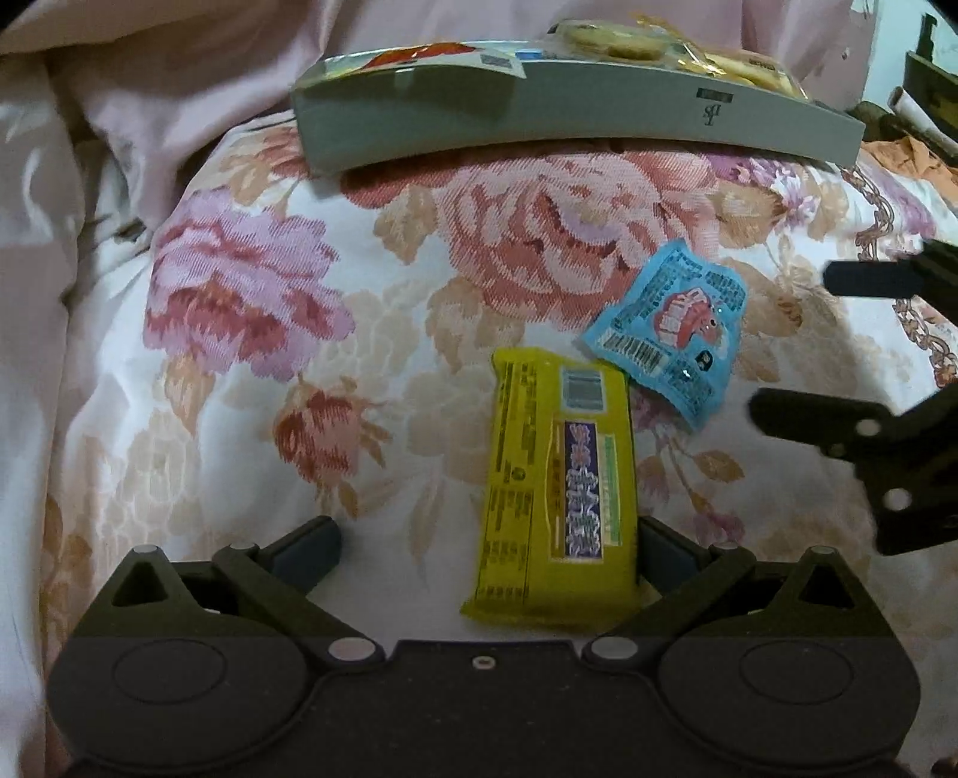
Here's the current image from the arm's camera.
The breadth of the yellow packet at (557, 549) is about 5.0 cm.
From the camera's viewpoint, the closer of the yellow packet at (557, 549) and the blue packet at (673, 333) is the yellow packet.
